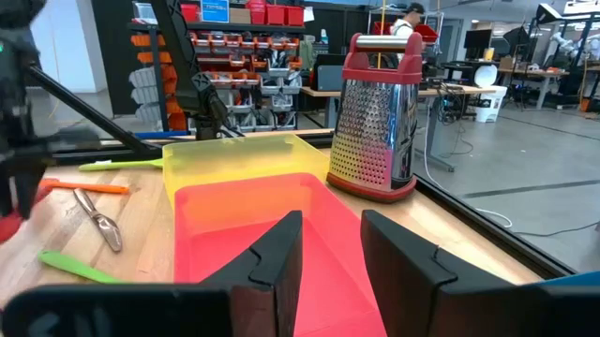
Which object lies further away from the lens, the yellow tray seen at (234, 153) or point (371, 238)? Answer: The yellow tray seen at (234, 153).
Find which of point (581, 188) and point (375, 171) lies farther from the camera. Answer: Point (581, 188).
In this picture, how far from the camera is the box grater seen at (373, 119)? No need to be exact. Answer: 0.5m.
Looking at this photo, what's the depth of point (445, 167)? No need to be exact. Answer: 3.0m.
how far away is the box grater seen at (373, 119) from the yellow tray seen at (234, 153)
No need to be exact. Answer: 0.3m.
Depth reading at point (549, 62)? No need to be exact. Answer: 5.0m.
